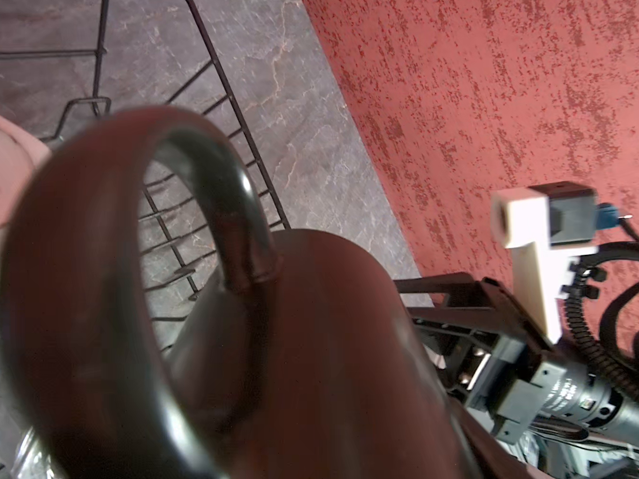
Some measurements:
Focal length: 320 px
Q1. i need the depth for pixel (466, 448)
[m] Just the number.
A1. 0.073

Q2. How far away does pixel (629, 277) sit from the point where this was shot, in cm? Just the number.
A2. 53.5

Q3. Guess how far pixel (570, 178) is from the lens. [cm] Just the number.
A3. 51.4

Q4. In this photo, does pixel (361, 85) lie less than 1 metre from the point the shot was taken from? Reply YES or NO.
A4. YES

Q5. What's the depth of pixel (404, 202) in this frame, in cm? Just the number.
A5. 68.1

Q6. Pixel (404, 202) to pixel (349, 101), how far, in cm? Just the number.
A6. 22.2

